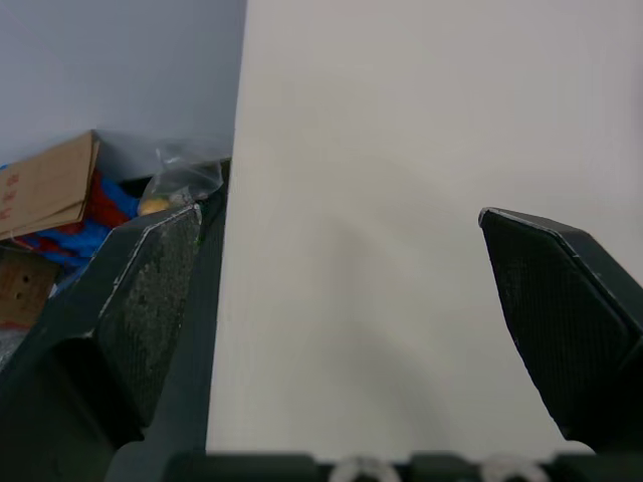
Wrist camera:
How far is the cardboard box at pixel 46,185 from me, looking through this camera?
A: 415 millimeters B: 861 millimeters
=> B: 861 millimeters
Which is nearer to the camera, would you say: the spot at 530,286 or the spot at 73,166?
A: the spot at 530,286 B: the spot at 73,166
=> A: the spot at 530,286
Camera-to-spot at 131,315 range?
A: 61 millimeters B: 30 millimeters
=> A: 61 millimeters
